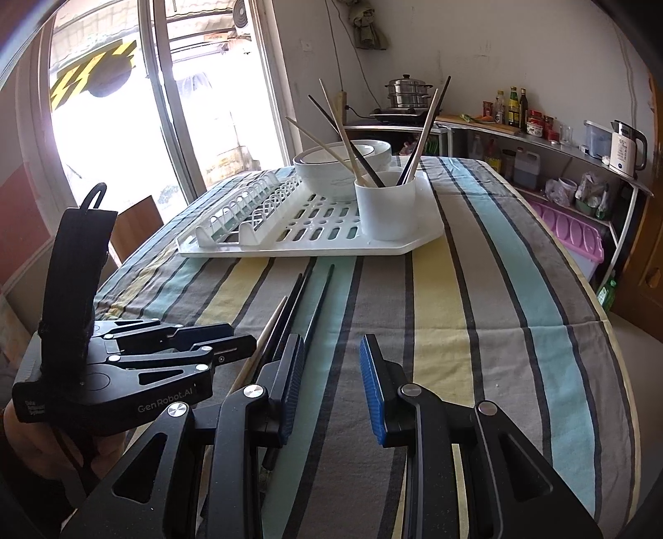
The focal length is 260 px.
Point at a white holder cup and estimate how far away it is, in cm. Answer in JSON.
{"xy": [388, 210], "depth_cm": 25.2}
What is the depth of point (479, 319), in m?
0.187
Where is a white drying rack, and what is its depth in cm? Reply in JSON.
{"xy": [270, 217], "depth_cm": 35.0}
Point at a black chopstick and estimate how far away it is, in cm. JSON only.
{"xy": [357, 154], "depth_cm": 28.3}
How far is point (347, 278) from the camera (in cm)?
25.4
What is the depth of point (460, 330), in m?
0.183
